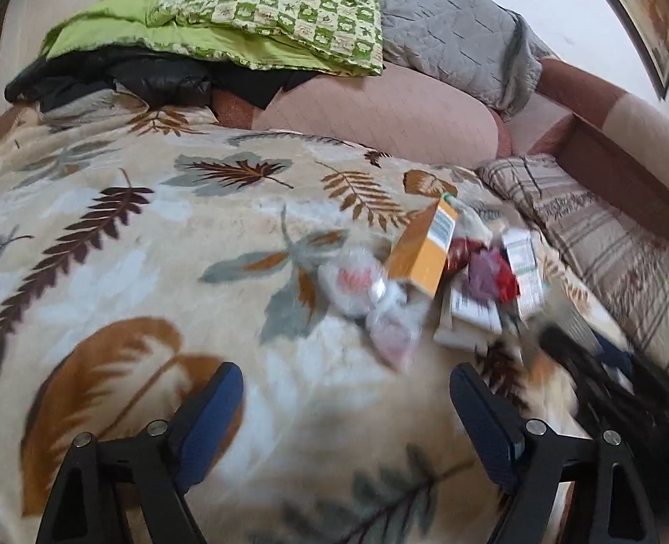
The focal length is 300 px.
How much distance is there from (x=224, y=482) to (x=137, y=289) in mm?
139

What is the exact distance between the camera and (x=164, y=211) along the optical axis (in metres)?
0.24

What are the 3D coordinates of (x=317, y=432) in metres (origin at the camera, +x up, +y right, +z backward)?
(-0.088, -0.010, -0.146)

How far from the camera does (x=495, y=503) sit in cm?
12.6

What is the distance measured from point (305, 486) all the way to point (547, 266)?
0.51 meters

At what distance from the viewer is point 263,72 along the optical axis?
0.45 metres

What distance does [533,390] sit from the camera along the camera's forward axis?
0.21 meters

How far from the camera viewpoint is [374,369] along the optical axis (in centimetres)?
19.2

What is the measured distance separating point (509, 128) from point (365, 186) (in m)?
0.69

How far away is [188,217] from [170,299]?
0.10 metres

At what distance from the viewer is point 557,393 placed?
21.4 cm

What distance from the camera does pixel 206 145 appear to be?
1.233ft

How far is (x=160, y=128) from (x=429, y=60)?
642 millimetres

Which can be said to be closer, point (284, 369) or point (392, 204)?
point (284, 369)

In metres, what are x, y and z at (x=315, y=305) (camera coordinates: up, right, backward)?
(-0.025, -0.014, -0.219)

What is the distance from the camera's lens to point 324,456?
135 mm

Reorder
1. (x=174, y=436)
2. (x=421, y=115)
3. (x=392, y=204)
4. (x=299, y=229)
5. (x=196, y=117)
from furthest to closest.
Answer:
(x=421, y=115), (x=196, y=117), (x=392, y=204), (x=299, y=229), (x=174, y=436)

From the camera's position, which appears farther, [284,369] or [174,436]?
[284,369]

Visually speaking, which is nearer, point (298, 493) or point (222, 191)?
point (298, 493)

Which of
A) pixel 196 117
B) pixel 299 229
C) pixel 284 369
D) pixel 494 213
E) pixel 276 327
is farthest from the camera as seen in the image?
pixel 494 213

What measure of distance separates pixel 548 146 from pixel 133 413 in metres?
1.06

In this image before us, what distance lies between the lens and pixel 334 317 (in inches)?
8.56

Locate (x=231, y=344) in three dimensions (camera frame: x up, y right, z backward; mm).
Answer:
(-44, -64, -171)
